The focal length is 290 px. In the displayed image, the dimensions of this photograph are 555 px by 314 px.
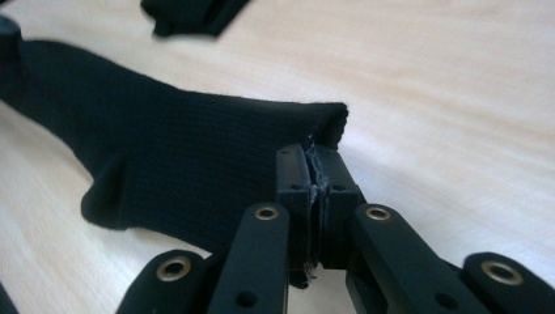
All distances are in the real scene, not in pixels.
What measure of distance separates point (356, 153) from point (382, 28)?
0.405 feet

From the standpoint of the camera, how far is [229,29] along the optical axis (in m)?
0.273

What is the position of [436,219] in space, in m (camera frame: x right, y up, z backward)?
(0.082, -0.032, -0.145)

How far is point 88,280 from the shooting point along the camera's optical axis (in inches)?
6.49

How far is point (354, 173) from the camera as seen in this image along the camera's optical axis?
0.168 meters

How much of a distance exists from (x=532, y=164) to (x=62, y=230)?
0.284 m

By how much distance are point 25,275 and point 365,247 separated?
0.213m

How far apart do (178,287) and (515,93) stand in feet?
0.708

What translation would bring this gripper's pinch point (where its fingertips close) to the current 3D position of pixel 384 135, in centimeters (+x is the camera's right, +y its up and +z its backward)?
(5.8, 2.0, -6.5)

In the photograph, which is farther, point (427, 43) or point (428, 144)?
point (427, 43)

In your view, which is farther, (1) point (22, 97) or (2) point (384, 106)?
(1) point (22, 97)

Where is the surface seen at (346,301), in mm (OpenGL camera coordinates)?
(33, -68, -133)

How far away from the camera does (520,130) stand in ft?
0.531

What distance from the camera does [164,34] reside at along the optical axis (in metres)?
0.281

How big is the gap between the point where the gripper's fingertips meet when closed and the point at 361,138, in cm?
8.3

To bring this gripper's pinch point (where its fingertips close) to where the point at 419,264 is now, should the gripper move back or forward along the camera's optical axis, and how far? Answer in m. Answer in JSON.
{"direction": "back", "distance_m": 0.058}

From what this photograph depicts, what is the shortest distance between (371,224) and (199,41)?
0.260m

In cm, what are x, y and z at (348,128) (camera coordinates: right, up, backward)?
(4.7, 1.8, -18.5)

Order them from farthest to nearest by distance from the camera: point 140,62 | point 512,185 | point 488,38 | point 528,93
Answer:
point 140,62 > point 488,38 > point 528,93 > point 512,185

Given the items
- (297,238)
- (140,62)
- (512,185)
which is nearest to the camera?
(297,238)

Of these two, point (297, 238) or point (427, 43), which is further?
point (427, 43)

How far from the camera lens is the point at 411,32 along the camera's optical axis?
22.2 centimetres

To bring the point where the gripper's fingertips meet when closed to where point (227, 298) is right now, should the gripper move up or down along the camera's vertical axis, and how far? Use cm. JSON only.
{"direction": "down", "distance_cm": 1.8}

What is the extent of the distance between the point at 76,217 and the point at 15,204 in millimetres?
59

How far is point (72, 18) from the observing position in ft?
1.165

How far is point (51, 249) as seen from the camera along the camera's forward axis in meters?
0.181

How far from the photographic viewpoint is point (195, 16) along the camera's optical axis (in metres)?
0.261
